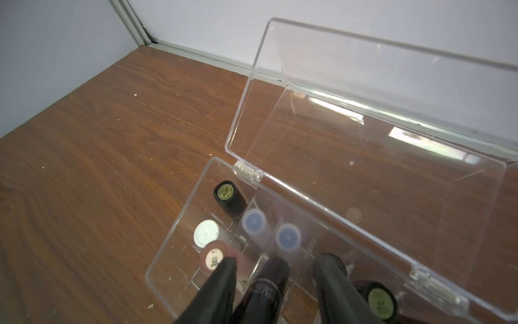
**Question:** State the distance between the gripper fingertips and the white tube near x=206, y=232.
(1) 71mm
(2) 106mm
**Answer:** 1

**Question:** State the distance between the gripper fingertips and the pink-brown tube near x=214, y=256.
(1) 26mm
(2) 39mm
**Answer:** 2

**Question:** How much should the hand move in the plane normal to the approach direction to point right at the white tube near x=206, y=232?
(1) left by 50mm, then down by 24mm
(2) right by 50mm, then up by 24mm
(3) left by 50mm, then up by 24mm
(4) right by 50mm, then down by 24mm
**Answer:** 1

